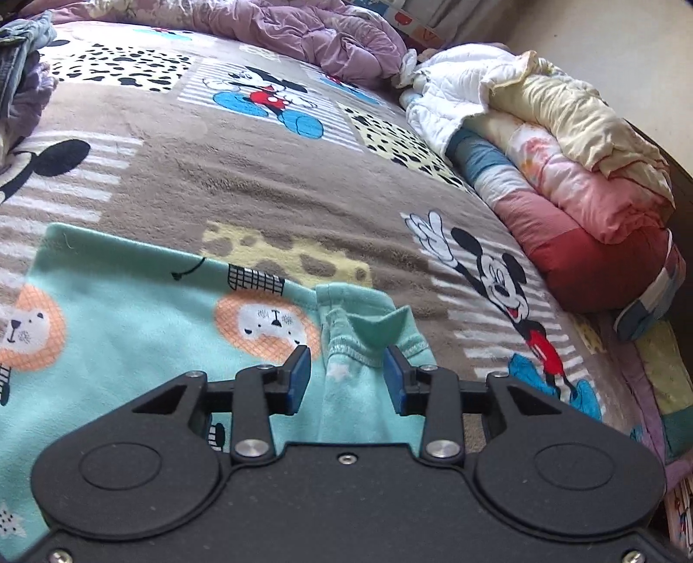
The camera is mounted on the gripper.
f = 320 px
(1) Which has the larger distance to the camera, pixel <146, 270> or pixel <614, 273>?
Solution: Pixel <614, 273> is deeper.
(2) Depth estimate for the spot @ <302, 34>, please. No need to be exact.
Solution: Approximately 91cm.
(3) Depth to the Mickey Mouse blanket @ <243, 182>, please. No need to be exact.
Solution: 27cm.
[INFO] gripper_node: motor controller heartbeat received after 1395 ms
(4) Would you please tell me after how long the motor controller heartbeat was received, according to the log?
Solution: The heartbeat was received after 1395 ms.
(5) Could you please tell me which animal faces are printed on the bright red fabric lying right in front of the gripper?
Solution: The fabric in front of the gripper is actually turquoise rather than bright red, and it is printed with lion faces.
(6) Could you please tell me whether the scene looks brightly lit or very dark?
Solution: The scene looks brightly lit.
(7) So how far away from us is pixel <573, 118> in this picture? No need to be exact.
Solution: Maybe 46cm.
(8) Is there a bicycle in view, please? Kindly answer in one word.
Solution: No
